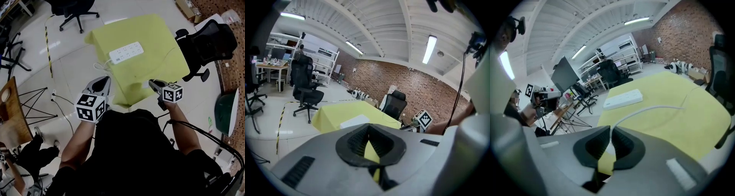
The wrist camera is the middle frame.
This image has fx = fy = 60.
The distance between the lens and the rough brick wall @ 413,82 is 2.05 meters.
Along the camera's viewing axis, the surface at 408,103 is 2.16 meters out.
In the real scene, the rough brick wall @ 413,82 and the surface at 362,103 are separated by 2.48 meters, point to point.
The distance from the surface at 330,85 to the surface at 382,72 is 3.21 meters.
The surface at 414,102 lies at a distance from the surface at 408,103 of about 0.23 meters.
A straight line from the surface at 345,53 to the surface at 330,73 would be 3.97 meters long.
